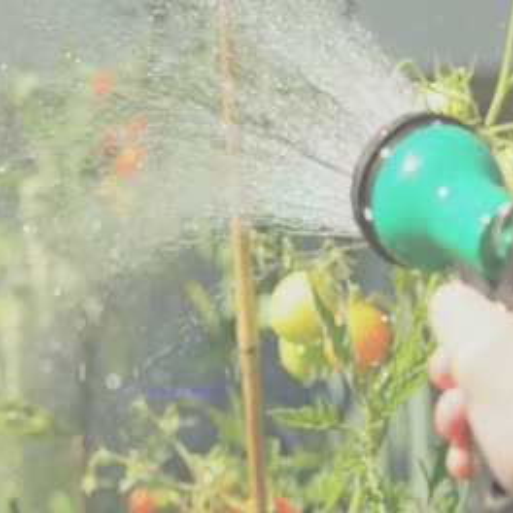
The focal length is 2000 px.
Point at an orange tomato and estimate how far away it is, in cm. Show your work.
Pixel: (364, 339)
Edges: (354, 368), (376, 307)
Size in pixels = sqrt((376 - 354)^2 + (368 - 307)^2) = 65 px
True size ≈ 4.1 cm
Distance = focal length * true size / size in pixels = 2000 * 4.1 / 65 = 126.2 cm
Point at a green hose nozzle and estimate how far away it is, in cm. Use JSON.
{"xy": [445, 205], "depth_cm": 94.2}
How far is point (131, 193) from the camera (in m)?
1.372
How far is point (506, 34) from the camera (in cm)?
129.2
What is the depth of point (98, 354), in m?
1.419
